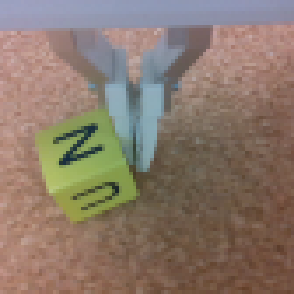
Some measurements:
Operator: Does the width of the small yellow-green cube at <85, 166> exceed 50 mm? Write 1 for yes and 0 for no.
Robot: 0
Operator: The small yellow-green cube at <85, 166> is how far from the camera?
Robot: 148 mm
